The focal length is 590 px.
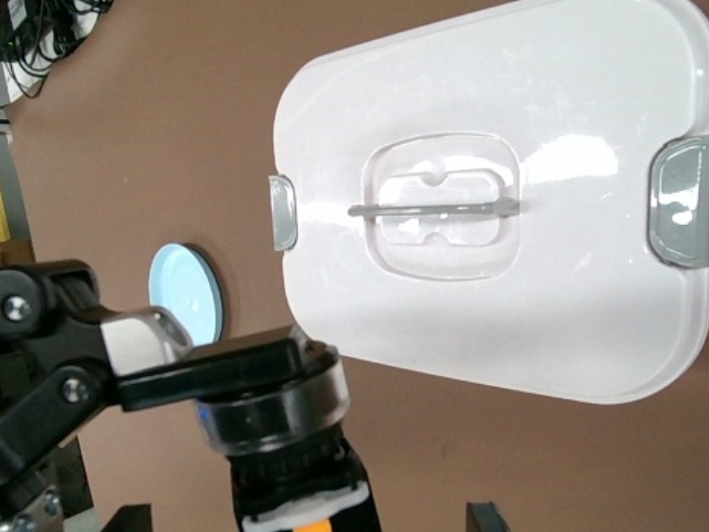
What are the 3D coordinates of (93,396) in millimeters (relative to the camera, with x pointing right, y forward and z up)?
(-48, 107, -24)

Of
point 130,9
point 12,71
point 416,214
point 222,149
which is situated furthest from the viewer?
point 12,71

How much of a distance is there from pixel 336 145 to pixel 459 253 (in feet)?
0.428

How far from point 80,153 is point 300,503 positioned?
3.675ft

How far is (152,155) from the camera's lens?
924mm

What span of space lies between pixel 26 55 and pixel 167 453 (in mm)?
787

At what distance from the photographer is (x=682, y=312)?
30.8 cm

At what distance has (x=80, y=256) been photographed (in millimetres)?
1153

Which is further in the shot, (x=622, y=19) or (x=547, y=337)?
(x=547, y=337)

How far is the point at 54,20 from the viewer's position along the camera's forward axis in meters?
1.022

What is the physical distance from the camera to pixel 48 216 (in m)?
1.229

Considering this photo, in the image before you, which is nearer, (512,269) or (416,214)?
(512,269)

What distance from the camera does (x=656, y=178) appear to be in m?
0.309

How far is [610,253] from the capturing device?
33.0cm

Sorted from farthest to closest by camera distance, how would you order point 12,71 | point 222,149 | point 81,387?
point 12,71
point 222,149
point 81,387

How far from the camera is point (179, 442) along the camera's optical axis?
1.001 m

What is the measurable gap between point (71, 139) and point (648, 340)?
107.8 centimetres

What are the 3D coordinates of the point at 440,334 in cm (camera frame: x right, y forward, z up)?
(6.0, 41.3, -4.8)

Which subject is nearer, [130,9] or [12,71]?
[130,9]

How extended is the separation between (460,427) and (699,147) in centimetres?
38.1

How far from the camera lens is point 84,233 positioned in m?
1.123

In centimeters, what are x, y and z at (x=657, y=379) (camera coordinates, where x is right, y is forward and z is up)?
(16.7, 32.2, -6.3)

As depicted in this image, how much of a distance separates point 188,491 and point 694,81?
38.28 inches
